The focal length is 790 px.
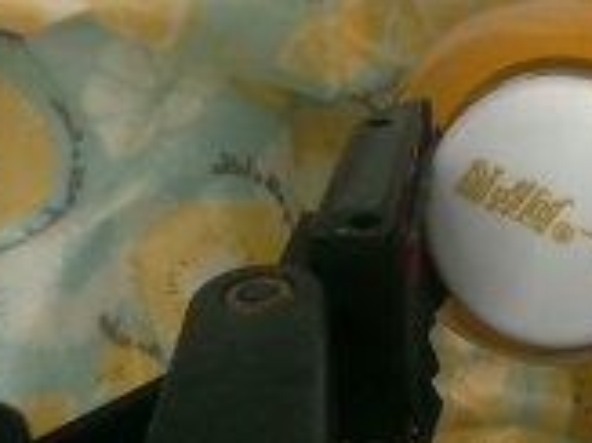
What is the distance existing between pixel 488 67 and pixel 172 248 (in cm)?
13.0

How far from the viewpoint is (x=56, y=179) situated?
0.218 m

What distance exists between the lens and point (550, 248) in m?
0.088

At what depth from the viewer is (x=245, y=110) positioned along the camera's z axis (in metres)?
0.219

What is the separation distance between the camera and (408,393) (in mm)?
81

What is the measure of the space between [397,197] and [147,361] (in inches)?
6.84

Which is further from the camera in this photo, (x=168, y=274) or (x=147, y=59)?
(x=168, y=274)

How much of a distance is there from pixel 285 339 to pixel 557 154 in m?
0.038

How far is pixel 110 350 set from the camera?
231 mm

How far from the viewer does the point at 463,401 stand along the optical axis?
23.2 centimetres

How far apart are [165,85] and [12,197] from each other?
4.5 cm

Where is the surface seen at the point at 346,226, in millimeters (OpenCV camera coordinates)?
(5, 1, 79)

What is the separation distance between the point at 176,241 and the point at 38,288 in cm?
3.3

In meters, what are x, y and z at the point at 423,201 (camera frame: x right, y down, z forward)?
(0.015, -0.002, 0.091)

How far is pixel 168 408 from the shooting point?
6.5 cm

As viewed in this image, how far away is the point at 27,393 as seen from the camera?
0.213 m

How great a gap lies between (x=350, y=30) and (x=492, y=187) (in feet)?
0.385

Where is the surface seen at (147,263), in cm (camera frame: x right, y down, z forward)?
(-3.7, 1.0, 22.2)

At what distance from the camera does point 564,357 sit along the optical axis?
96 millimetres
